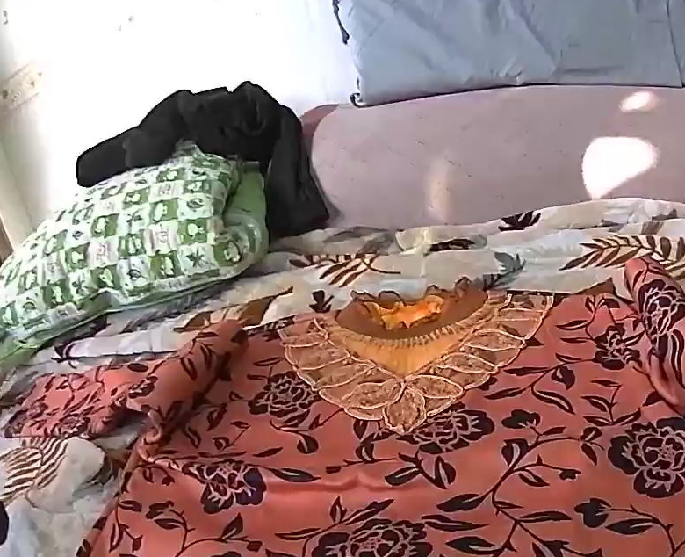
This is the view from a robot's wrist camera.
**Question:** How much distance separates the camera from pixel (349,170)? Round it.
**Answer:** 79 cm, roughly.

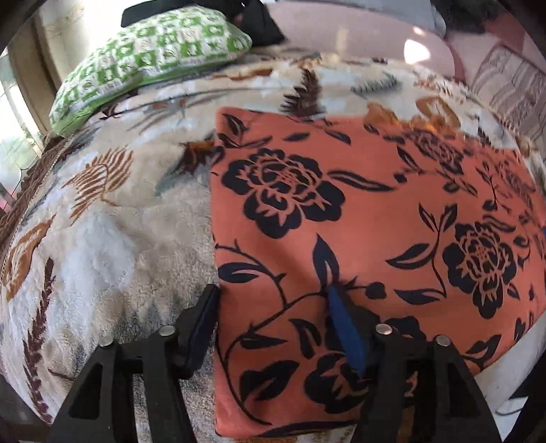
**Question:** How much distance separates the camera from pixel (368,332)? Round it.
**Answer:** 7 cm, roughly.

